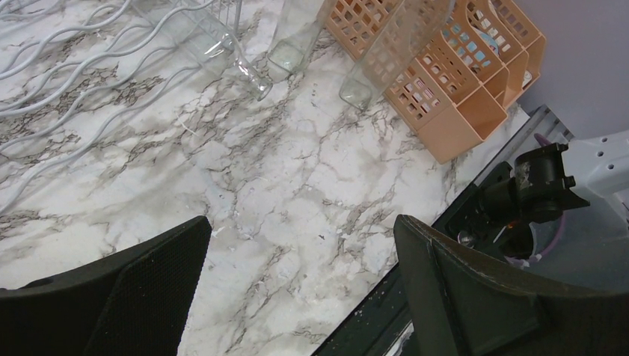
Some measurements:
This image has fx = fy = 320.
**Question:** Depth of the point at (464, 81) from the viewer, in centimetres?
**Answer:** It's 49.6 centimetres away.

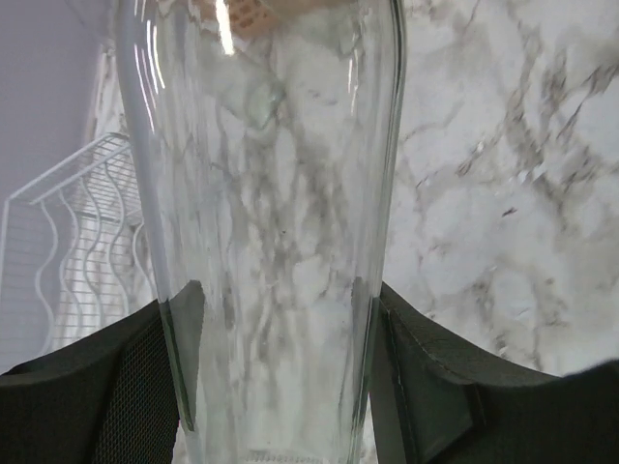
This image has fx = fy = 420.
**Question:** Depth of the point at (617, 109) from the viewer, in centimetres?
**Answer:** It's 26.9 centimetres away.

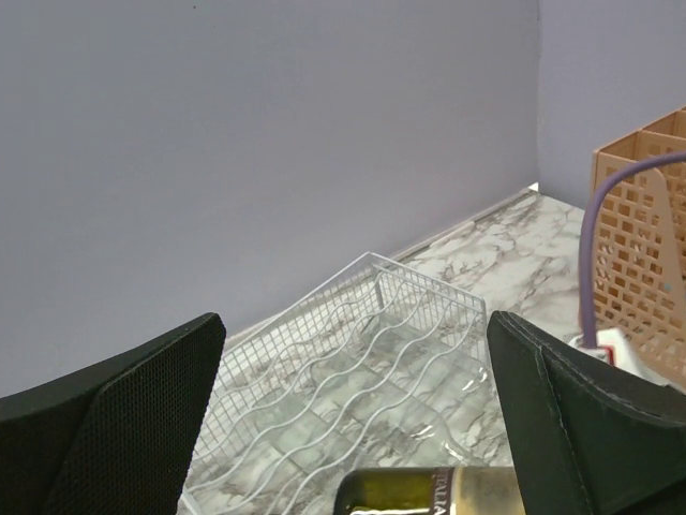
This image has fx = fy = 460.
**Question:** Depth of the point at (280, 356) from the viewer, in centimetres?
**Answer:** It's 75.7 centimetres away.

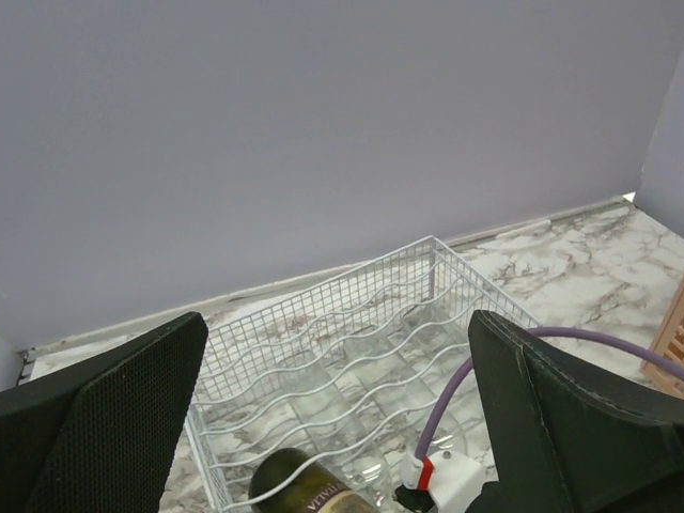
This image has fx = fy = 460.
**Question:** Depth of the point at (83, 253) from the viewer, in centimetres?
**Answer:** It's 69.9 centimetres away.

